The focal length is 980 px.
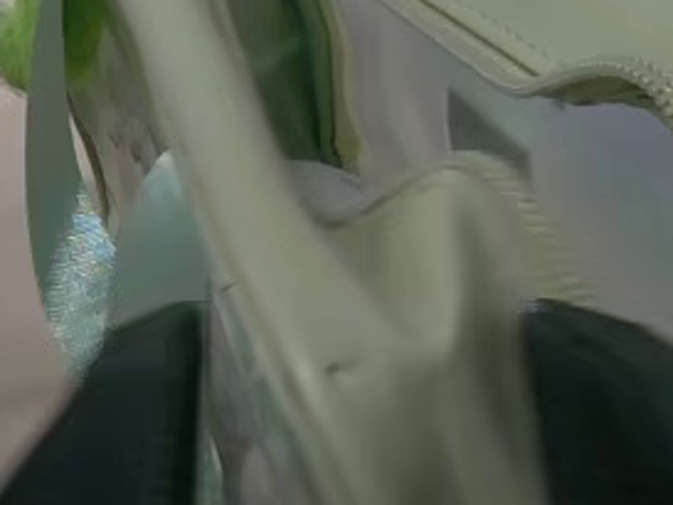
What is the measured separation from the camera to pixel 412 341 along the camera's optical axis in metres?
0.089

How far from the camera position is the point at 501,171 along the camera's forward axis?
4.28 inches

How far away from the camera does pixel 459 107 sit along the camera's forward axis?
130mm

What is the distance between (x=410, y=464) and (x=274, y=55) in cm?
10.6

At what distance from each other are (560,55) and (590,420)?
55 mm

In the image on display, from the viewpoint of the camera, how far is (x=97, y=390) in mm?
75

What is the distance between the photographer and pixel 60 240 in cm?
19.2

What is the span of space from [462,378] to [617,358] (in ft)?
0.047

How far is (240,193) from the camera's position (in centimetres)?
10.1

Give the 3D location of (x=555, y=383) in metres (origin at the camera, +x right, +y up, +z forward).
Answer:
(0.019, -0.011, 0.085)

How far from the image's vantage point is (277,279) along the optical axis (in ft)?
0.305

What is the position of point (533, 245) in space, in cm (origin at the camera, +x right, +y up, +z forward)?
(2.1, 0.1, 10.3)

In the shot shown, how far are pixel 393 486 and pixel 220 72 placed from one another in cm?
5.4

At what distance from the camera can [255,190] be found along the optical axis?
10.2cm

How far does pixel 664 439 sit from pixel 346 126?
10.8cm

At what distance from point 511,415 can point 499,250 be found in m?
0.017

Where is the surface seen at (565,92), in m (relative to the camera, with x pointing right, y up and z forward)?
(0.025, 0.018, 0.108)

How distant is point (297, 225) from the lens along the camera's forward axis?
99 millimetres
